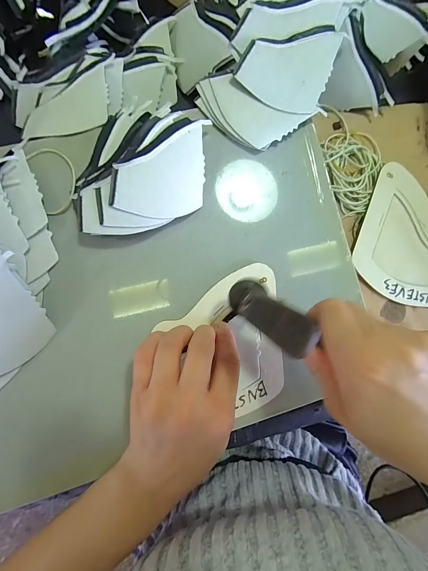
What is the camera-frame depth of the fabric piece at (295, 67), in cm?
23.9
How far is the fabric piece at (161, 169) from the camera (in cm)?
22.5
